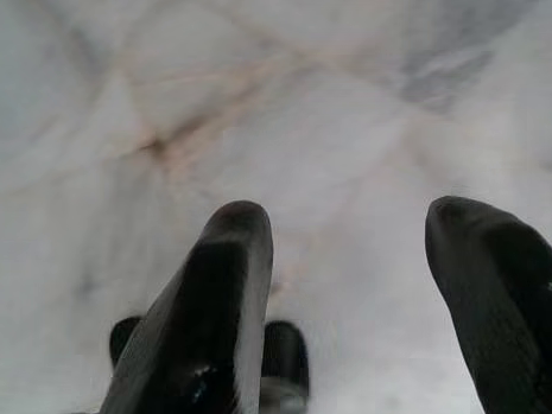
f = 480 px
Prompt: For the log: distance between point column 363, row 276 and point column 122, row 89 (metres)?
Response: It comes to 0.449 metres.

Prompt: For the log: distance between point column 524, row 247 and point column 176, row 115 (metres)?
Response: It comes to 0.660 metres.

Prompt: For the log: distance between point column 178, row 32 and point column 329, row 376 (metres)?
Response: It comes to 0.542 metres.

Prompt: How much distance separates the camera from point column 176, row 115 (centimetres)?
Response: Somewhere near 68.8 centimetres.

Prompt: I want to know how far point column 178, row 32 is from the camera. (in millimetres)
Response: That's 729 millimetres.

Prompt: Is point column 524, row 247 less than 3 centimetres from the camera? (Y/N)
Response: N

